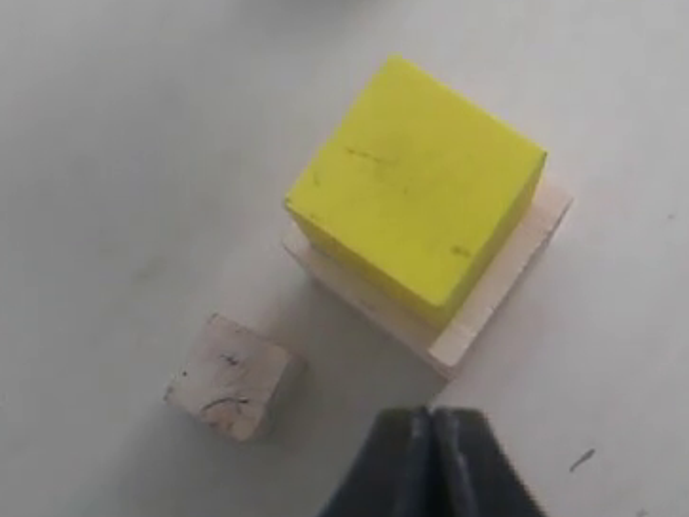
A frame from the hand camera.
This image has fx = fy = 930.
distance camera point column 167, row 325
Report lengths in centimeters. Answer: About 42.7 cm from the camera.
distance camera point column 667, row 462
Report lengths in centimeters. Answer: About 39.3 cm from the camera.
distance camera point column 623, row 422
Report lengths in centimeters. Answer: About 39.8 cm from the camera.
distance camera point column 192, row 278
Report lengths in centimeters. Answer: About 43.0 cm from the camera.
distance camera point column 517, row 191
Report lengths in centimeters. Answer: About 27.8 cm from the camera.
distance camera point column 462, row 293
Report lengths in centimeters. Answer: About 30.6 cm from the camera.
